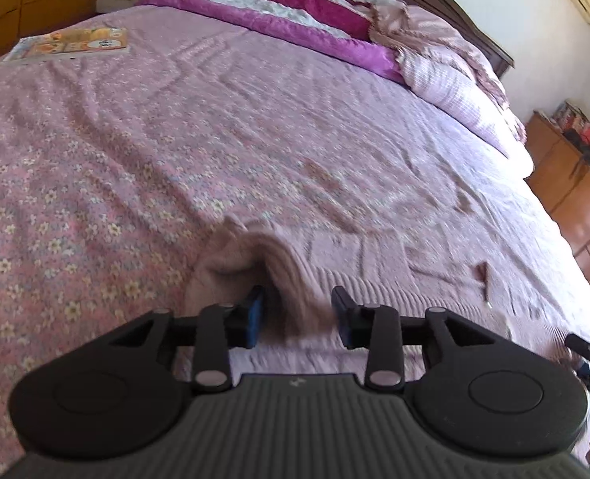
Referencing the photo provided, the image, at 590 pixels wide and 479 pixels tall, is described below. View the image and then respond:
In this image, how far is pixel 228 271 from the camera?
159 mm

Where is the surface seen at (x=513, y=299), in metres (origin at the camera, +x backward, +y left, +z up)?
(-0.299, -0.277, -0.081)

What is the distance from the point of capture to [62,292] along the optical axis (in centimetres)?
13.6

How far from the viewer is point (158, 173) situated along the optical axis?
0.721 ft

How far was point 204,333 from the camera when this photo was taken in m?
0.081

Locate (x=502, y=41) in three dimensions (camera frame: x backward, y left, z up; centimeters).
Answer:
(-132.6, -144.5, 134.1)

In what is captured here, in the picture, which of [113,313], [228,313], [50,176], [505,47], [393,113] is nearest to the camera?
[228,313]

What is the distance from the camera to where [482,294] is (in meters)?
0.285

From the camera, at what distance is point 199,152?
10.57 inches

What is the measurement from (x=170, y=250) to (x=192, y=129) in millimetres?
170

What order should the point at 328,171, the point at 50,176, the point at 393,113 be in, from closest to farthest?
the point at 50,176
the point at 328,171
the point at 393,113

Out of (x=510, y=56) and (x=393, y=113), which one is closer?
(x=393, y=113)

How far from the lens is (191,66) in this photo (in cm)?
42.7

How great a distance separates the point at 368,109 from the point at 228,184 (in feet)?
1.450

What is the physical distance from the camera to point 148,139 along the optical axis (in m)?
0.251

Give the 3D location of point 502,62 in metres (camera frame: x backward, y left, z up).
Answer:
(-1.413, -1.453, 1.204)

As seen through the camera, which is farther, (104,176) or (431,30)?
(431,30)

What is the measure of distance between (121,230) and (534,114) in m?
2.664

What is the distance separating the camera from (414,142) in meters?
0.540

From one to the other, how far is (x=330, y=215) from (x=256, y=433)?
24.4 cm

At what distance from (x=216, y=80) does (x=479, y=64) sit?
1186 millimetres

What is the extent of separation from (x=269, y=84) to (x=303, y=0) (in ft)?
3.318

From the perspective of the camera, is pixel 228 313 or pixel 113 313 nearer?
pixel 228 313
